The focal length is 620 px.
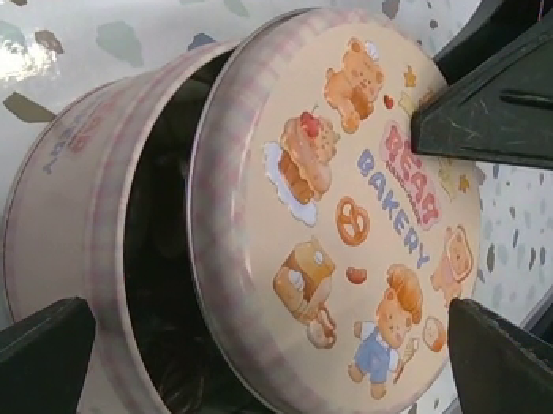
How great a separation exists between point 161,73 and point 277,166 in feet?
0.138

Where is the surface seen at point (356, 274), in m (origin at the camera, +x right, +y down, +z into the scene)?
(0.023, 0.019, 0.178)

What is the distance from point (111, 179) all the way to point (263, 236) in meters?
0.040

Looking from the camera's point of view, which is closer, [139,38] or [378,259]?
[378,259]

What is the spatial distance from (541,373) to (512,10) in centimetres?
20.0

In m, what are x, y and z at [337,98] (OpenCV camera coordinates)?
(0.018, -0.032, 0.180)

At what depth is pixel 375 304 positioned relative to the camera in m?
0.182

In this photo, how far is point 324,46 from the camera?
0.586 feet

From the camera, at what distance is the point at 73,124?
0.605 ft

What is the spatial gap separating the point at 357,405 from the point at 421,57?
12.0 centimetres

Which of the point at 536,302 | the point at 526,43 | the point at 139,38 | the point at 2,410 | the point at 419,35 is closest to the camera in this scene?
the point at 2,410

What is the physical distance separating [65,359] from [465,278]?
0.471ft

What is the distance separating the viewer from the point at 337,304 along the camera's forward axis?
172 millimetres

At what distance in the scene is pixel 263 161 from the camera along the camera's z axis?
0.527 ft

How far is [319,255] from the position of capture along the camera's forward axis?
16.9cm

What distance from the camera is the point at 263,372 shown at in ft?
0.520

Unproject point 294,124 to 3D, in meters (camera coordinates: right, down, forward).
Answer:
(0.005, -0.022, 0.167)

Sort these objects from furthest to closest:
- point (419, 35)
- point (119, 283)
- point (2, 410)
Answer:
point (419, 35) > point (119, 283) > point (2, 410)

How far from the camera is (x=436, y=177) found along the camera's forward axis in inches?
8.38

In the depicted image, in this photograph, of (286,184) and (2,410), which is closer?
(2,410)

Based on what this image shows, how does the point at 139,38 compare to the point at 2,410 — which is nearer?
the point at 2,410

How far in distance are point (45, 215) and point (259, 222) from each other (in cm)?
5.9

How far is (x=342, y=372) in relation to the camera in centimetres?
17.1
